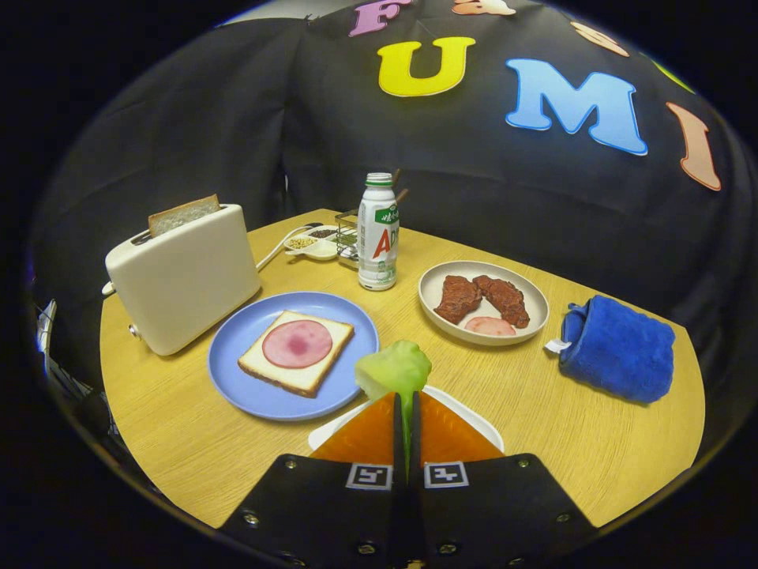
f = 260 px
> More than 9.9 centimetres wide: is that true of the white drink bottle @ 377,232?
no
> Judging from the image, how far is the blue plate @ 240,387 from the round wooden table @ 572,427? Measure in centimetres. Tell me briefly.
The distance of the blue plate @ 240,387 from the round wooden table @ 572,427 is about 36.6 centimetres.
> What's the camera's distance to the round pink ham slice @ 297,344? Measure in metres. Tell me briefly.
In camera coordinates, the round pink ham slice @ 297,344 has a depth of 0.263 metres.
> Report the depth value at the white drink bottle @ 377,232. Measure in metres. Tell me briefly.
Relative to the camera, the white drink bottle @ 377,232 sits at a depth of 0.362 metres.
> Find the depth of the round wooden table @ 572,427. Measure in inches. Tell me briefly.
Seen from the camera, the round wooden table @ 572,427 lies at a depth of 7.4 inches.
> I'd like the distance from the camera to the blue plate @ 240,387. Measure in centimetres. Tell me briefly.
The blue plate @ 240,387 lies at roughly 21.2 centimetres from the camera.
